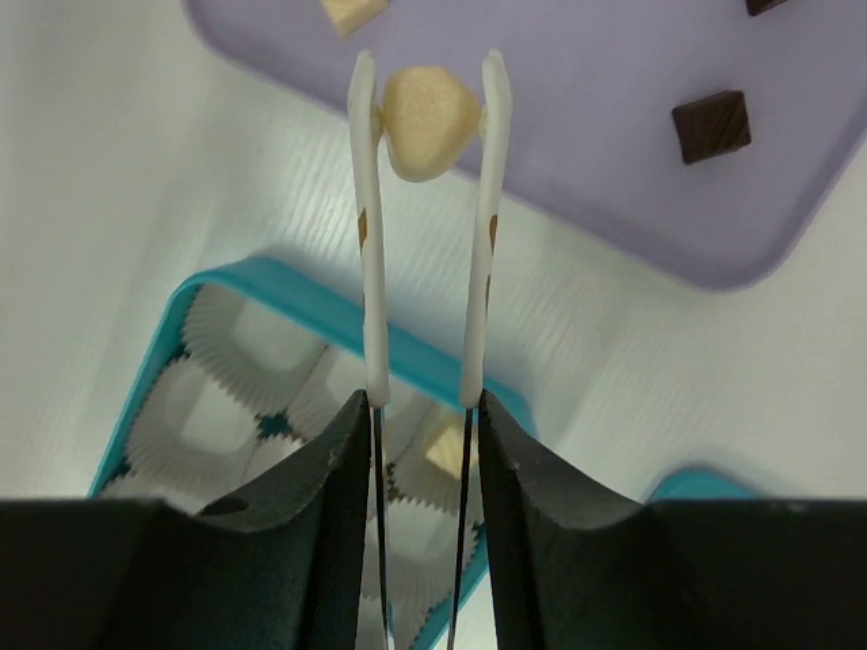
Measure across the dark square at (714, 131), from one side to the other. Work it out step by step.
Physical span: about 2.5 cm
Edges: (705, 98), (721, 153)
Apparent span = sqrt((721 - 705)^2 + (153 - 98)^2) = 57 px
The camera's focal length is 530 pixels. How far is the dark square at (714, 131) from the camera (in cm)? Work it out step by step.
Distance from the camera = focal length * physical span / apparent span = 530 * 2.5 / 57 = 23.2 cm
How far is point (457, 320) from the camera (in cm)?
27.5
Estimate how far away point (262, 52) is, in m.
0.25
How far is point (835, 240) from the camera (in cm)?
25.2
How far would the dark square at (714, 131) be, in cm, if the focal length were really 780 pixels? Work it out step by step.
Distance from the camera = focal length * physical span / apparent span = 780 * 2.5 / 57 = 34.2 cm
